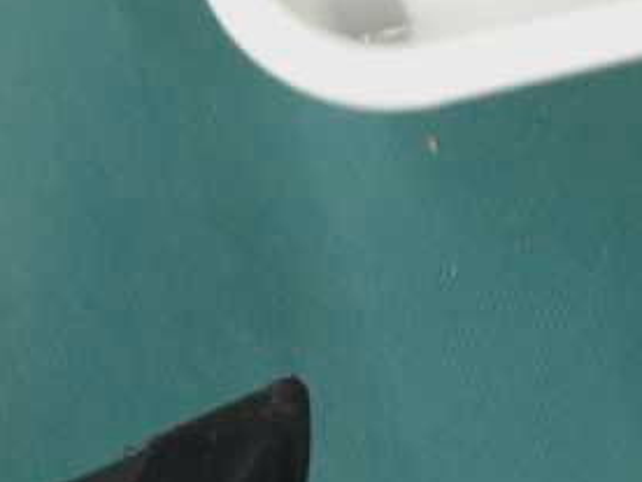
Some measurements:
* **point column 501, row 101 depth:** 11 inches
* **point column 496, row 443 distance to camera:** 11 inches
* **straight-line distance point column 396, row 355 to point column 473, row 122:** 2 inches
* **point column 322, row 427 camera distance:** 11 inches
